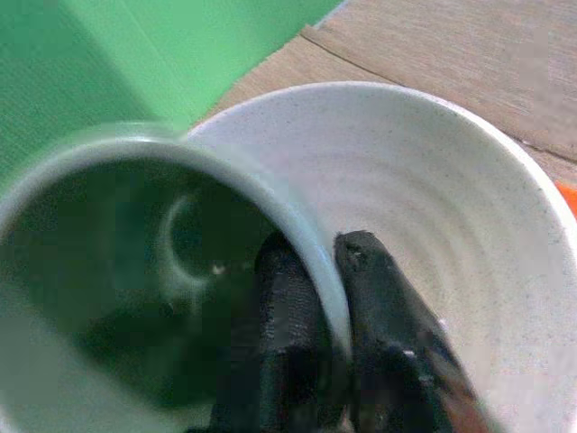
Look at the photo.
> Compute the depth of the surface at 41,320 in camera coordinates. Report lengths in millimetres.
The surface at 41,320 sits about 87 mm away.
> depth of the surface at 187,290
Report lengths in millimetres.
About 128 mm.
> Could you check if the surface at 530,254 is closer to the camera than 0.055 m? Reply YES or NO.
NO
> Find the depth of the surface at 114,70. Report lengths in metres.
Depth: 0.206 m.
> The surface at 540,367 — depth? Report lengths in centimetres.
9.6 cm from the camera.
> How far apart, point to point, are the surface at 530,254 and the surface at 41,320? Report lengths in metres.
Around 0.132 m.
